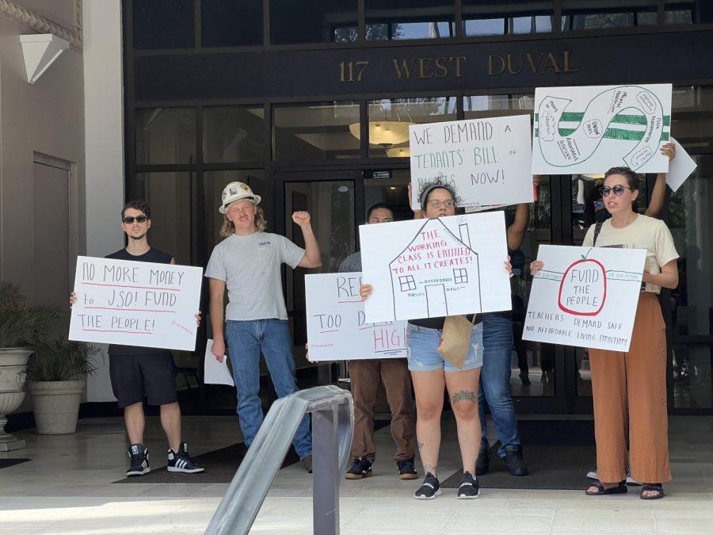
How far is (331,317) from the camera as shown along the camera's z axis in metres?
6.61

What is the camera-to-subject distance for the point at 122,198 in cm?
1005

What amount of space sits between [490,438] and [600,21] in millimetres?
3756

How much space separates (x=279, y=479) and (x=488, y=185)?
2.23 metres

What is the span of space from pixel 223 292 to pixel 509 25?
13.4 ft

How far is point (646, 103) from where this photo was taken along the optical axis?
609 centimetres

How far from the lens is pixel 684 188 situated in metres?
9.24

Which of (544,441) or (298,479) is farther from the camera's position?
(544,441)

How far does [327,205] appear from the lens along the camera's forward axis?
9539 mm

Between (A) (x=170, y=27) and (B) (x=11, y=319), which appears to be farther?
(A) (x=170, y=27)

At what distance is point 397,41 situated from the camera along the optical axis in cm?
935

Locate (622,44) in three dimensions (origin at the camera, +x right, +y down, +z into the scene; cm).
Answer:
(230, -193, 904)

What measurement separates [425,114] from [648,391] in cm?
448

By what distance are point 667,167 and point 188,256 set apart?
17.0 ft

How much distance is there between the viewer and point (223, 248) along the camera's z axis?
22.0 feet

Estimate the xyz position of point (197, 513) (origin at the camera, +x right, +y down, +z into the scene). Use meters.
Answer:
(-0.82, 1.27, 5.40)

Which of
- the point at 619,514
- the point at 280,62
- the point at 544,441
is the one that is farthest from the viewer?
the point at 280,62

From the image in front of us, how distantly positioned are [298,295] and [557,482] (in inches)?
164

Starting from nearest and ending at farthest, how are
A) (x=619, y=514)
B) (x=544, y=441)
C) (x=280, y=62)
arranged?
(x=619, y=514) < (x=544, y=441) < (x=280, y=62)

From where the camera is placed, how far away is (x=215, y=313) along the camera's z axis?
22.0 ft

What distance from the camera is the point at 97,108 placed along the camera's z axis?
10.1 metres

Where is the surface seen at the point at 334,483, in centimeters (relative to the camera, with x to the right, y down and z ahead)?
(-6, 61, 297)

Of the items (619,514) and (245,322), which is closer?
(619,514)
